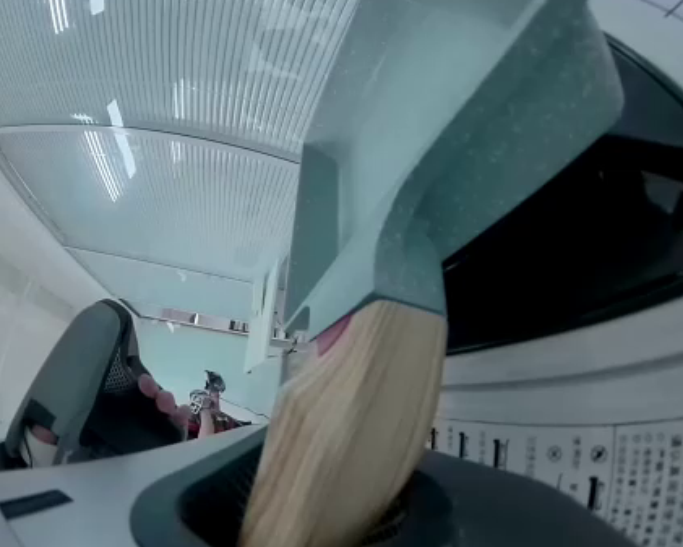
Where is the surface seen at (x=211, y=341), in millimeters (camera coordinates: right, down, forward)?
(-1856, 950, 3123)

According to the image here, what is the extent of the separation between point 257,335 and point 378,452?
4.707 feet

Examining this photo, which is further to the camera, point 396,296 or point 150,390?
point 150,390

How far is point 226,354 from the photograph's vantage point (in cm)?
312.0

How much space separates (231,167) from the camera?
0.845 metres

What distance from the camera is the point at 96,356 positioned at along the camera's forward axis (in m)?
0.082

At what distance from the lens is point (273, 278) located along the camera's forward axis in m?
1.369

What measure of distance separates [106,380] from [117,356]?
0.049 feet

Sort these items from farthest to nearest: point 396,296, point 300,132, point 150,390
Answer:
point 300,132, point 150,390, point 396,296

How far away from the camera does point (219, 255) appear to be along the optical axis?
138.5 centimetres

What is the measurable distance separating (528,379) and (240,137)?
92.6cm

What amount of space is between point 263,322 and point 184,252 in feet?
2.226

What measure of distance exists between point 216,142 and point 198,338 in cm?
313.3

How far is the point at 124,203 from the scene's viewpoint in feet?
3.062

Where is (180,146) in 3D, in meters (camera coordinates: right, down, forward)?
(-0.549, -0.471, 0.733)

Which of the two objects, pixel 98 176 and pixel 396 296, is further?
pixel 98 176

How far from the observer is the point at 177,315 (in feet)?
9.932

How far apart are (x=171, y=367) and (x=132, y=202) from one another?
105.22 inches

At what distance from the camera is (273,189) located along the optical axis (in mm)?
953

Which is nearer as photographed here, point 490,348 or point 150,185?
point 490,348

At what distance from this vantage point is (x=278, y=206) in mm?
1045

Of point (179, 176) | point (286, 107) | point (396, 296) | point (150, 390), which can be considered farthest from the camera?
point (179, 176)

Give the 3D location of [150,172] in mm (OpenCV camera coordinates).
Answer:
(-756, -440, 808)
